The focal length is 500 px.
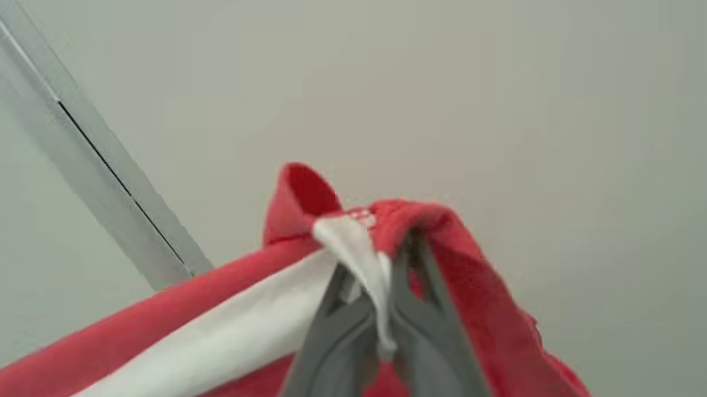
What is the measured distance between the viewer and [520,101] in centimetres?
44.6

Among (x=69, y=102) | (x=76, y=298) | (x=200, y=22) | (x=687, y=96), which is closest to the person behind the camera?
(x=687, y=96)

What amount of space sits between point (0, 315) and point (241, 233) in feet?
1.139

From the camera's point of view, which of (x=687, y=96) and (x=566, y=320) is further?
(x=566, y=320)

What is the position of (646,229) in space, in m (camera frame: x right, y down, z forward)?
(0.277, 0.030, 0.460)

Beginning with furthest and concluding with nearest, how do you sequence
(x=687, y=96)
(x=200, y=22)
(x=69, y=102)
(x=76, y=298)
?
(x=76, y=298) > (x=69, y=102) > (x=200, y=22) > (x=687, y=96)

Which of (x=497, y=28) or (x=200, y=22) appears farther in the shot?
(x=200, y=22)

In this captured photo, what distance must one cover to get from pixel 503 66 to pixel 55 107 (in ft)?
1.495

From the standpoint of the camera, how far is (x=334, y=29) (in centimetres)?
45.6

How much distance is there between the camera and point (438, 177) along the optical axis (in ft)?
1.567

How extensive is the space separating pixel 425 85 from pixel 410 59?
27mm

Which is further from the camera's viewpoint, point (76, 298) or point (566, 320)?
point (76, 298)

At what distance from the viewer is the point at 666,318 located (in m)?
0.482

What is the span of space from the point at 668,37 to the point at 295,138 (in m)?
0.344

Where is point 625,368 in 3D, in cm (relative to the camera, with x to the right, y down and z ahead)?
(28.2, 17.7, 50.3)

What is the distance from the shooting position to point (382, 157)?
481 mm

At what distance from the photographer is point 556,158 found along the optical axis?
454 millimetres

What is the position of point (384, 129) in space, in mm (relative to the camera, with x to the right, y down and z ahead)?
(30, -66, 474)

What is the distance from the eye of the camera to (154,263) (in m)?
0.561

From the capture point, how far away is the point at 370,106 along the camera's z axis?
470mm

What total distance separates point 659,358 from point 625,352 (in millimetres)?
35

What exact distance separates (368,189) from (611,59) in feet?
0.812

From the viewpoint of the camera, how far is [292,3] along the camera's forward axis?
456mm
